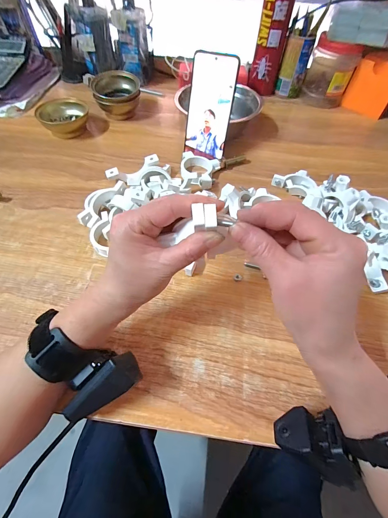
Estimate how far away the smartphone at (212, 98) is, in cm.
43.9
